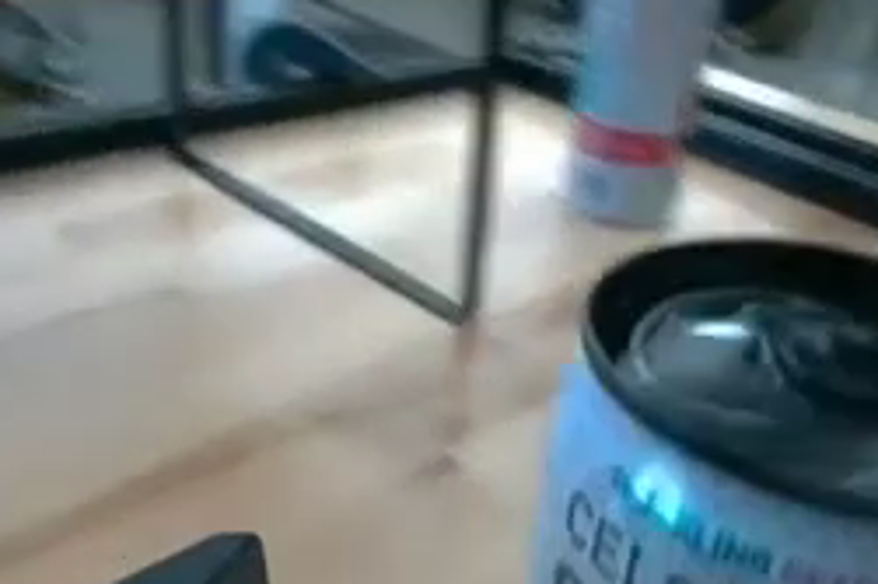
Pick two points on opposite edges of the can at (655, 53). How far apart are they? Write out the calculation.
Real size ≈ 5.6 cm
Endpoints: (580, 45), (702, 59)
Size in pixels = √((702 − 580)² + (59 − 45)²) = 123 px
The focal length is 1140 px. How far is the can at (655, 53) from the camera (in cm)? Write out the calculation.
Distance from the camera = focal length × real size ÷ size in pixels = 1140 × 5.6 ÷ 123 = 51.9 cm
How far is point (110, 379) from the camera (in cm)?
37.2
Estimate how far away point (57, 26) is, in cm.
327.8
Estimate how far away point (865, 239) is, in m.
0.574
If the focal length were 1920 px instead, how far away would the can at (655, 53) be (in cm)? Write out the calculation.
Distance from the camera = focal length × real size ÷ size in pixels = 1920 × 5.6 ÷ 123 = 87.4 cm
